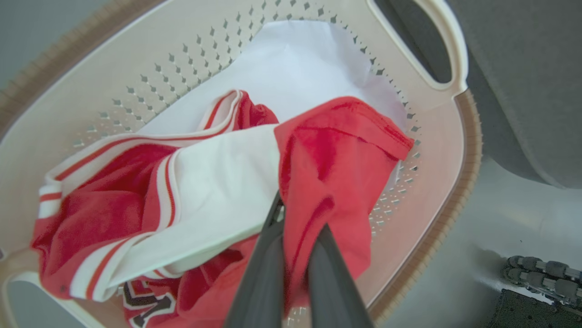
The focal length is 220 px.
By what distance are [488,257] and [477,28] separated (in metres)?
0.354

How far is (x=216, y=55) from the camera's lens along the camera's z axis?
206 mm

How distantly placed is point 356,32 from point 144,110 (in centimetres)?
19.6

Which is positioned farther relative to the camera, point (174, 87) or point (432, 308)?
point (432, 308)

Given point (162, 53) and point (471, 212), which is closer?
point (162, 53)

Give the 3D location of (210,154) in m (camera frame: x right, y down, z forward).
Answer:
(-0.055, -0.014, 0.151)

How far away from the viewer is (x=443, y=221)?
15.2cm

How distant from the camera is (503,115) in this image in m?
0.240

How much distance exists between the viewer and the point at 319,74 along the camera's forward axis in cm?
22.5

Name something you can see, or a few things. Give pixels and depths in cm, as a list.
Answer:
- basket [136, 50]: 14.1 cm

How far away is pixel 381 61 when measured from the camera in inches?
7.63

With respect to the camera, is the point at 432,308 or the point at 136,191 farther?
the point at 432,308

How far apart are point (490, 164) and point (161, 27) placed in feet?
1.602

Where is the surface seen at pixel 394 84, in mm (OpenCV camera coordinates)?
(93, -80, 197)

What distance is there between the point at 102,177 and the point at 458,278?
47.1cm

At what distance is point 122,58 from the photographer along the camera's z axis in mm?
137

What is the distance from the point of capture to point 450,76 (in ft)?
0.534

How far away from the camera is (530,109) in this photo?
8.39 inches
